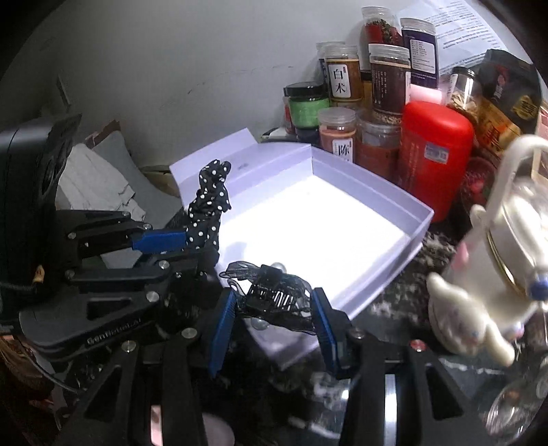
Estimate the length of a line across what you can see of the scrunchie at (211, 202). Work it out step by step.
True size ≈ 3.1 cm
Edge pixels: (190, 203), (231, 206)
Size in pixels = √((231 - 190)² + (206 - 203)²) = 41 px
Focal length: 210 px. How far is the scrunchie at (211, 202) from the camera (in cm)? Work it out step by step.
Distance = focal length · true size / size in pixels = 210 · 3.1 / 41 = 15.9 cm
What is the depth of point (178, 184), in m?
0.441
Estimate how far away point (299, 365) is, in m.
0.173
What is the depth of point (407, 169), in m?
0.219
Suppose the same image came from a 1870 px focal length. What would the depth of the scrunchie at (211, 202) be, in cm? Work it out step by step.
Distance = focal length · true size / size in pixels = 1870 · 3.1 / 41 = 141.4 cm
